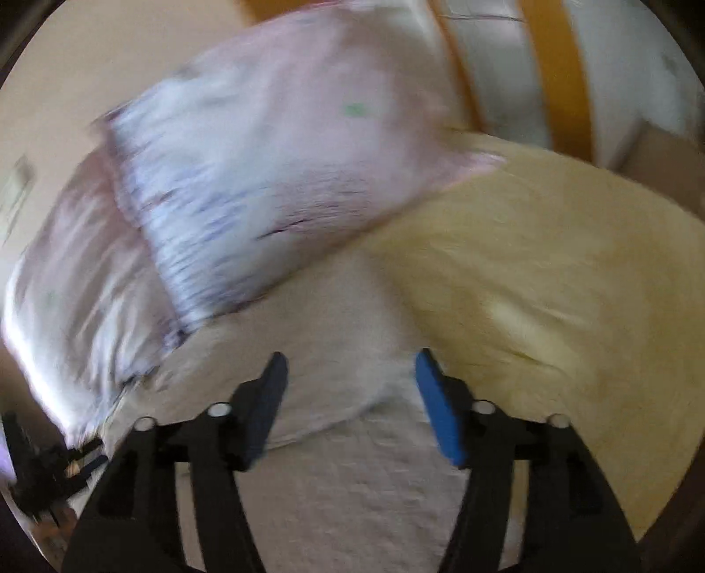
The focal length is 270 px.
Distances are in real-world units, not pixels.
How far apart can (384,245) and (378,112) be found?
0.528 ft

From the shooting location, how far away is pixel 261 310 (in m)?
0.293

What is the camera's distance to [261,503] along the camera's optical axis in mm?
141

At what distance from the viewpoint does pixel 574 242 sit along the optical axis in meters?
0.181

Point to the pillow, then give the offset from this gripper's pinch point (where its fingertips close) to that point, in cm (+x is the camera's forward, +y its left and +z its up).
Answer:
[272, 176], offset (13.7, 8.6, 15.5)

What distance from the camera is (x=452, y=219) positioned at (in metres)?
0.272

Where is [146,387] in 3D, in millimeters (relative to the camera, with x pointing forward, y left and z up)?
(299, 307, -150)

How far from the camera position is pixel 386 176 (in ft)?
0.945

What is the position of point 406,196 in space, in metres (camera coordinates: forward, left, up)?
(0.311, -0.066, 0.109)

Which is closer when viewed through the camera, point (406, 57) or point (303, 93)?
point (303, 93)

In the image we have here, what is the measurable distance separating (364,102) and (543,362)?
12.32 inches

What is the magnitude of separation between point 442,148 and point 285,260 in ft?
0.867

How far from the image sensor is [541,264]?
18.6 cm

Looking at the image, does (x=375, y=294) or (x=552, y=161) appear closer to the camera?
(x=375, y=294)

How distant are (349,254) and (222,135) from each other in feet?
0.680

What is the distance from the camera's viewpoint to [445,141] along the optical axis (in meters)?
0.399

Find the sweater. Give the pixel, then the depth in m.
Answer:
(353, 463), 0.143 m

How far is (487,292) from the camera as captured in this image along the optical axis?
0.639 feet

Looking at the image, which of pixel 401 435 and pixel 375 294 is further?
pixel 375 294
